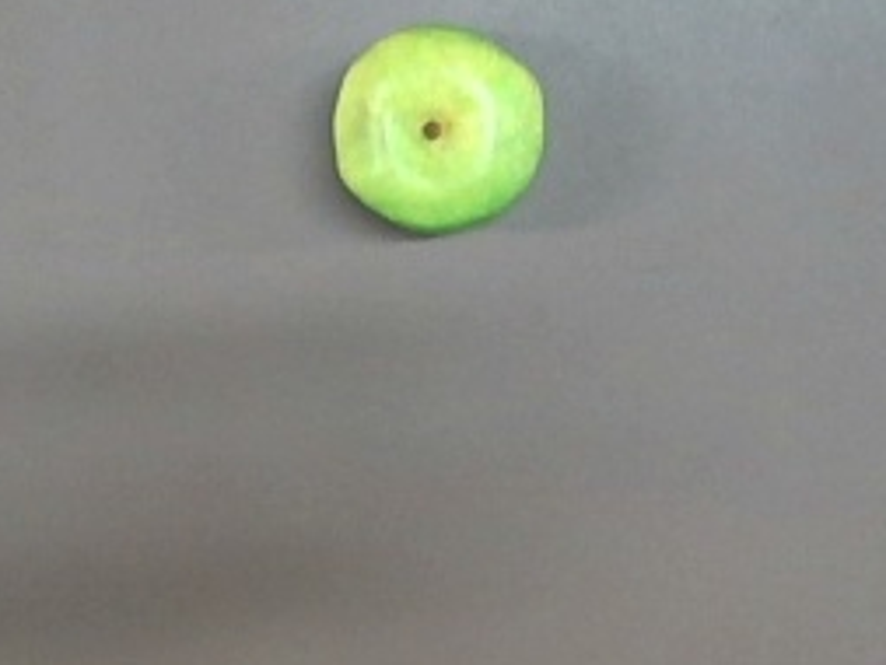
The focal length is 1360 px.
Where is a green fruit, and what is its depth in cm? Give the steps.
Pixel: (443, 117)
Opposite edges: (334, 131), (544, 131)
Size in pixels = 544 - 334 = 210 px
Actual size: about 7.5 cm
Depth = focal length * actual size / size in pixels = 1360 * 7.5 / 210 = 48.6 cm
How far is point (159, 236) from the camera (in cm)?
56.2
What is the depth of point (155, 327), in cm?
57.1
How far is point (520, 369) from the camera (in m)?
0.568
